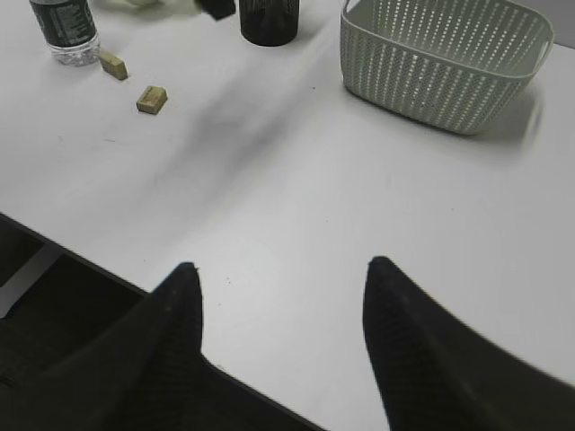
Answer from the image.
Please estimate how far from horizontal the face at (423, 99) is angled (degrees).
82

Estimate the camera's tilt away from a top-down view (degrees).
35

